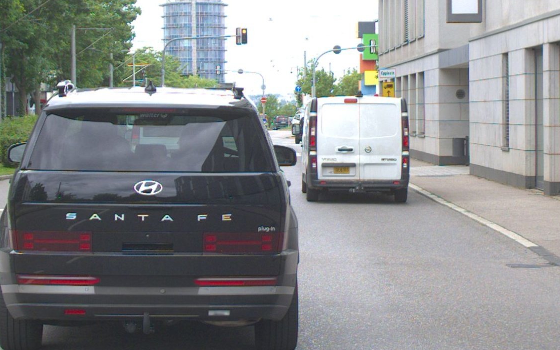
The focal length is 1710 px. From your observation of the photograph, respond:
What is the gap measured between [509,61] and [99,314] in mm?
29005

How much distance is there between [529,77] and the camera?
115 feet

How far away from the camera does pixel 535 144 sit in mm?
34433

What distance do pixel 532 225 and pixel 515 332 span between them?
1176 cm

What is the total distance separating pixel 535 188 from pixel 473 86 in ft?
49.6

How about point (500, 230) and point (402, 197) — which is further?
point (402, 197)

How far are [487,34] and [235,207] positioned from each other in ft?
107

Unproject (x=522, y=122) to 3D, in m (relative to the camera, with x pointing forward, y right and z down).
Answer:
(36.75, 5.21, -1.12)

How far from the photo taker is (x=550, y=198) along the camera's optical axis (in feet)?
101

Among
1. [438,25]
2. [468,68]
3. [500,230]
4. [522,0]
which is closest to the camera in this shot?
[500,230]

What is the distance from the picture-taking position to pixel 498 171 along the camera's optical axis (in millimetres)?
39849

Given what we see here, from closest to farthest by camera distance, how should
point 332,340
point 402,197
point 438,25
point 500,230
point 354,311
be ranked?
point 332,340 < point 354,311 < point 500,230 < point 402,197 < point 438,25

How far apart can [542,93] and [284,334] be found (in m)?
24.6

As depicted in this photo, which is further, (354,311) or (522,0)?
(522,0)

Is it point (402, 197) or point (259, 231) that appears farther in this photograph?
point (402, 197)

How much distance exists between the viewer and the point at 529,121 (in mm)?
35003

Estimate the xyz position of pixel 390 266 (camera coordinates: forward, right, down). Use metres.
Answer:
(18.39, 1.18, 0.98)

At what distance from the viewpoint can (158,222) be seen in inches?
376

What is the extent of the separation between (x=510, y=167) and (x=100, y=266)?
29.0 m

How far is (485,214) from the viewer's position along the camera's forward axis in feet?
89.2

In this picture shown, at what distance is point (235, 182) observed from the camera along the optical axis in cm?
966

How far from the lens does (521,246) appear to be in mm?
21494

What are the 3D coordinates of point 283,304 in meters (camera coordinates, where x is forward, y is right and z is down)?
(9.78, 0.02, 0.73)
